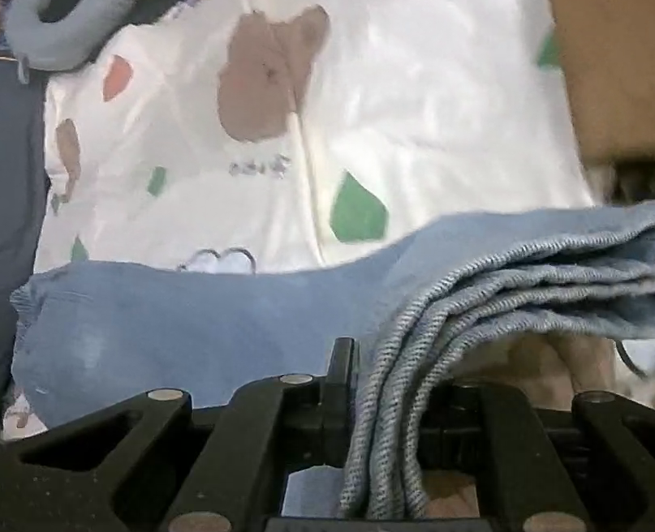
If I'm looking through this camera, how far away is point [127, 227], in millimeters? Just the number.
788

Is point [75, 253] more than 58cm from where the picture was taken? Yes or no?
yes

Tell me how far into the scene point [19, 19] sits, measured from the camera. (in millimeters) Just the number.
939

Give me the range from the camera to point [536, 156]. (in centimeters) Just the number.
36.6

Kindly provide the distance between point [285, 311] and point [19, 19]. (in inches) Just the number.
33.4

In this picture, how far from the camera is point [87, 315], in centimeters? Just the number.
75.7

